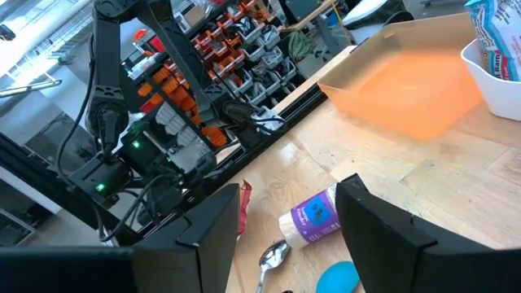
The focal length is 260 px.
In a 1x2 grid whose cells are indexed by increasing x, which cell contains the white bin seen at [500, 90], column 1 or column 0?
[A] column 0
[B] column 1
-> B
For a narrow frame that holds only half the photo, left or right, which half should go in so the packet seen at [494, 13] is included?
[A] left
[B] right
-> B
